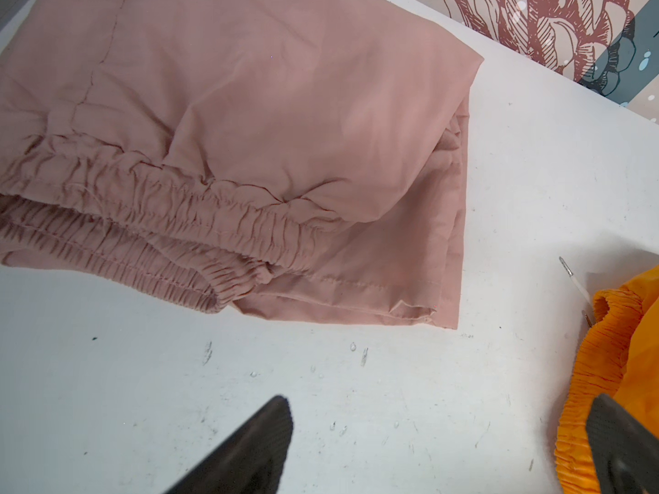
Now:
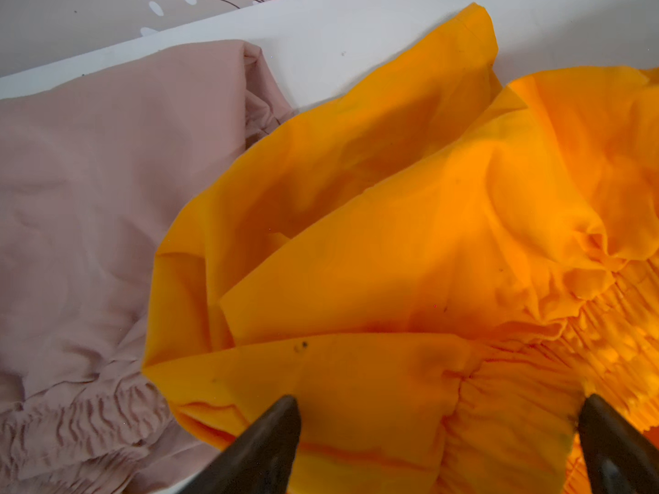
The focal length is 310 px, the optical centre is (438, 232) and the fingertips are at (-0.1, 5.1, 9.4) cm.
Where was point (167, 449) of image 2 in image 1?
[281, 289]
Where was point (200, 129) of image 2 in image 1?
[431, 93]
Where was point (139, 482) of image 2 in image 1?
[244, 301]
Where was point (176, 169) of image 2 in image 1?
[408, 101]
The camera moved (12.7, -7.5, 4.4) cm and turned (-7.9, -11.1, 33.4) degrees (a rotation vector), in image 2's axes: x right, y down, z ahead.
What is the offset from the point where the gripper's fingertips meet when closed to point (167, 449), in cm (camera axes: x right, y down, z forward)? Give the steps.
Same point in image 1: (281, 289)
Lens distortion: small
With the camera's turn undone = (281, 289) rotated by (7.9, 11.1, -33.4) degrees = (390, 299)
Shift in x = 390 - 167 = 223 px
Pixels from centre = 390 - 438 = -48 px
Depth = (focal length * move right - pixels from centre * move ahead) / shift = (310 * 12.7 - (-48) * 4.4) / 223 = (3937 - (-211.2)) / 223 = 4148.2 / 223 = 18.6 cm
Right of the camera: about -16.3 cm
Down from the camera: about 12.2 cm
Offset = (right, down, depth) - fingertips = (-16.3, 12.2, 18.6) - (-0.1, 5.1, 9.4) = (-16.2, 7.1, 9.2) cm
If I closed now, would that point be between the fingertips? no
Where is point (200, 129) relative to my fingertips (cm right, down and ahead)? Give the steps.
Same point in image 1: (431, 93)
Lens distortion: small
With the camera's turn undone = (431, 93) rotated by (7.9, 11.1, -33.4) degrees = (397, 54)
Shift in x = 397 - 200 = 197 px
Pixels from centre = 397 - 438 = -41 px
Depth = (focal length * move right - pixels from centre * move ahead) / shift = (310 * 12.7 - (-41) * 4.4) / 197 = (3937 - (-180.4)) / 197 = 4117.4 / 197 = 20.9 cm
Right of the camera: about -16.1 cm
Down from the camera: about -6.5 cm
Offset = (right, down, depth) - fingertips = (-16.1, -6.5, 20.9) - (-0.1, 5.1, 9.4) = (-16.0, -11.6, 11.5) cm
If I closed now, would that point be between the fingertips? no
